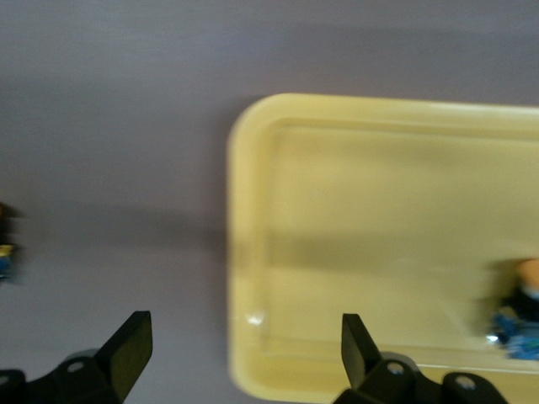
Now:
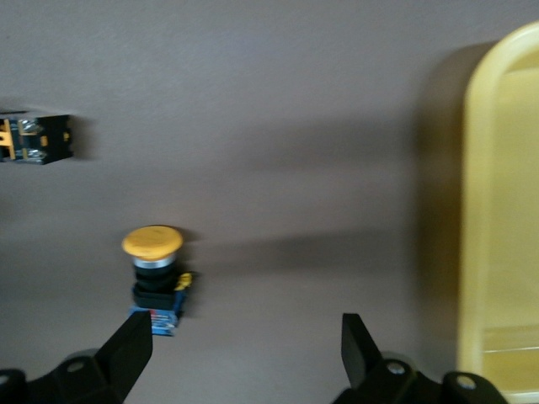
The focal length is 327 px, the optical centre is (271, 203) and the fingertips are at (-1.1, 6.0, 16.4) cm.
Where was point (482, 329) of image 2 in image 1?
[251, 338]
